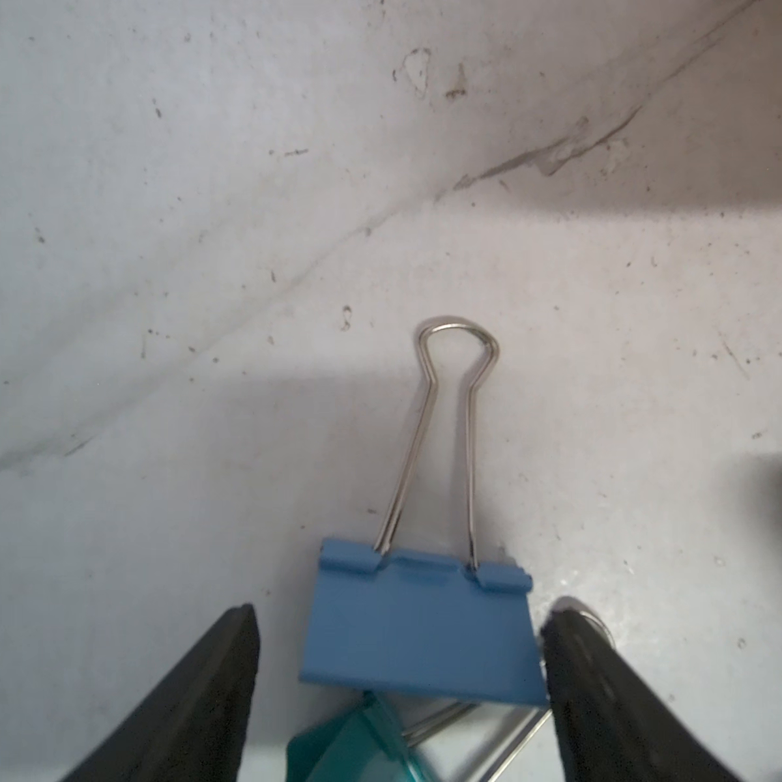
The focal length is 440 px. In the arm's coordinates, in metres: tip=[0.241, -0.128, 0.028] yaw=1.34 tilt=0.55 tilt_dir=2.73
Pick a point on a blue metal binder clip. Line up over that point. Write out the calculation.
Blue metal binder clip: pixel (420, 623)
Where the gripper would land: (409, 633)
Error right in the image ≈ 0.001 m
Error up in the image ≈ 0.002 m
Image right, in the arm's axes = (cos(yaw), sin(yaw)) = (cos(1.34), sin(1.34)) = (0.229, 0.973)
Image up, in the arm's axes = (-sin(yaw), cos(yaw)) = (-0.973, 0.229)
Move = error right × image right + error up × image up = 0.001 × (0.229, 0.973) + 0.002 × (-0.973, 0.229) = (-0.002, 0.001) m
Target = tip + move = (0.241, -0.128) + (-0.002, 0.001) = (0.239, -0.127) m
Length of the move = √((-0.002)² + 0.001²) = 0.002 m
Lined up before moving (within 0.02 m)? 0.002 < 0.02, so yes
